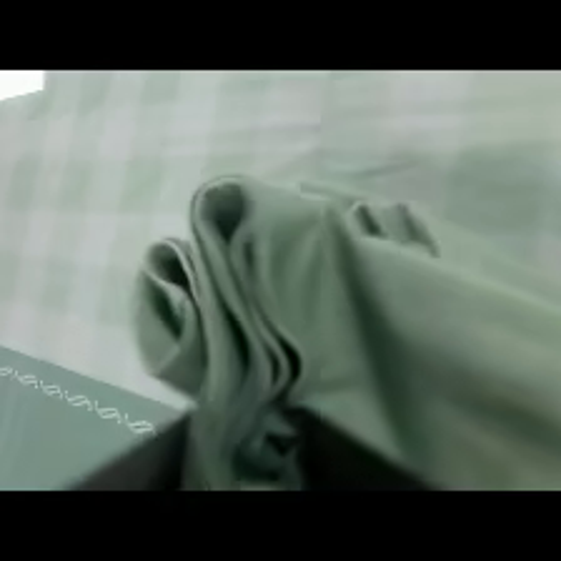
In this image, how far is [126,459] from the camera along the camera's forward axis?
14.7cm

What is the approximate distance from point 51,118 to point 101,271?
0.15 m

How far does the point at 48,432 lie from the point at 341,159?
0.934 ft

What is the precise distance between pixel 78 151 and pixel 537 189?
0.33 meters

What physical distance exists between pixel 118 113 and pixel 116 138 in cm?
1.8

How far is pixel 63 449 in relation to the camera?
1.316 ft

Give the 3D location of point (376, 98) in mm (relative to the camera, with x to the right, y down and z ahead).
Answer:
(62, -99, 268)

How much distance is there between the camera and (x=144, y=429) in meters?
0.35

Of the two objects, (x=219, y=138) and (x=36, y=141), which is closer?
(x=219, y=138)

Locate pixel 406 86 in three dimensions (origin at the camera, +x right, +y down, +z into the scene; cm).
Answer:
(7.4, -10.2, 25.9)

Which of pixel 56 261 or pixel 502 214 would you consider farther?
pixel 56 261

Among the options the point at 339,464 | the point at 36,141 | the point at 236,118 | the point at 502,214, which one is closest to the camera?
the point at 339,464

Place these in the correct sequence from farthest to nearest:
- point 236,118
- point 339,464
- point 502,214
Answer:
point 236,118, point 502,214, point 339,464

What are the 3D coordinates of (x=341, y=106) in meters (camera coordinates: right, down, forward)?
(0.048, -0.100, 0.280)

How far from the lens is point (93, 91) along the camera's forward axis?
425 millimetres

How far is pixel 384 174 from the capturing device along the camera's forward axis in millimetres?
261

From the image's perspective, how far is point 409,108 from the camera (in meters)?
0.26

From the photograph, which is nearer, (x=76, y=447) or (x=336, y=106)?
(x=336, y=106)

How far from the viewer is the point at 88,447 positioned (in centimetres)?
38.2

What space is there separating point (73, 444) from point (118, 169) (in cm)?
19.2

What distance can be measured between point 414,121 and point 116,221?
0.21 meters

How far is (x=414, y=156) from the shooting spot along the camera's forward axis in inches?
9.96

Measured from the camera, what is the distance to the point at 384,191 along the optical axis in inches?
10.23
